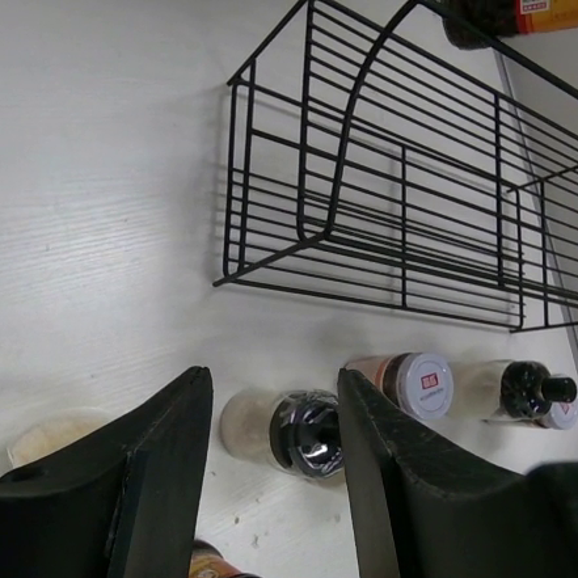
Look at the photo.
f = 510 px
the dark-lidded jar located at x=498, y=19 side relative to gripper (left/right) ... right
the dark-lidded jar located at x=498, y=19 ahead of fingertips along the approach axis ... 0.23 meters
